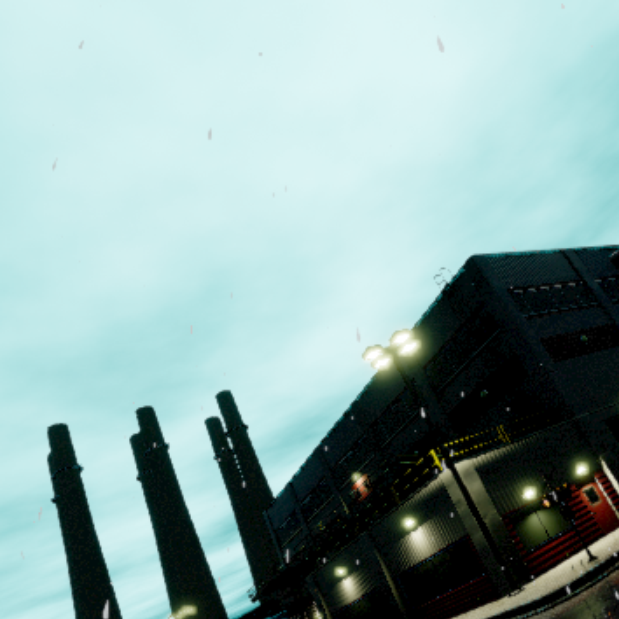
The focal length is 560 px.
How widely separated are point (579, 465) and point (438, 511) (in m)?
6.84

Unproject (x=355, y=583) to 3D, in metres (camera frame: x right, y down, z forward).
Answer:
(2.52, 14.36, 28.27)

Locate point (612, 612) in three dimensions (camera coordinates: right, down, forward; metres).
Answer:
(5.41, 5.44, 8.98)

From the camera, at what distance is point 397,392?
36.6 meters

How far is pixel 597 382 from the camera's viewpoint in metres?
26.8

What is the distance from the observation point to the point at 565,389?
25337mm

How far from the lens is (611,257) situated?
34.7 meters

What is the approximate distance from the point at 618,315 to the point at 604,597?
24.2 meters

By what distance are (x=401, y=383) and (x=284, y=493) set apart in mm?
23974

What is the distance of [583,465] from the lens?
2275cm

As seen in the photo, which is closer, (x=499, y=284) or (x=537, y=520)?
(x=537, y=520)

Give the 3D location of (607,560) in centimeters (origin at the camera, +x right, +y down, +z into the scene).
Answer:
(809, 685, 1375)

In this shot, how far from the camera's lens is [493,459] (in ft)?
70.9

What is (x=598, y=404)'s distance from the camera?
2578 cm

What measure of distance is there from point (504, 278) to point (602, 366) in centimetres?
700

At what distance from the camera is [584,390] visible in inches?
1026

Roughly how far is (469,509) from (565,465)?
19.4ft

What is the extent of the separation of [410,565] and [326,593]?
9558mm

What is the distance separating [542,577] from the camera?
1789 cm
